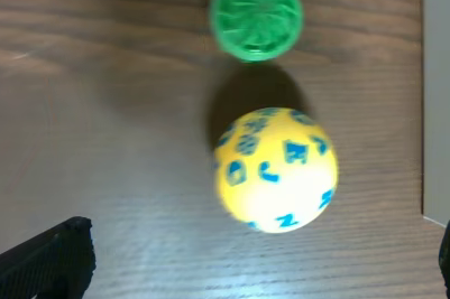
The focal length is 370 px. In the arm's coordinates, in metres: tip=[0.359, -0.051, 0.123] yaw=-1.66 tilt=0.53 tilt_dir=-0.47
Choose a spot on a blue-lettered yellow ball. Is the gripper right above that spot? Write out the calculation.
Blue-lettered yellow ball: at (275, 159)
Where the gripper would land: (222, 183)
Error right in the picture ≈ 0.022 m
Error up in the picture ≈ 0.013 m
Picture right, in the arm's axes = (cos(yaw), sin(yaw)) = (cos(-1.66), sin(-1.66)) = (-0.089, -0.996)
Picture up, in the arm's axes = (-sin(yaw), cos(yaw)) = (0.996, -0.089)
Move = error right × picture right + error up × picture up = 0.022 × (-0.089, -0.996) + 0.013 × (0.996, -0.089) = (0.011, -0.023) m
Target = tip + move = (0.359, -0.051) + (0.011, -0.023) = (0.370, -0.074) m
Length of the move = √(0.011² + (-0.023)²) = 0.025 m
Lined up (within 0.02 m)? 0.025 ≥ 0.02, so no
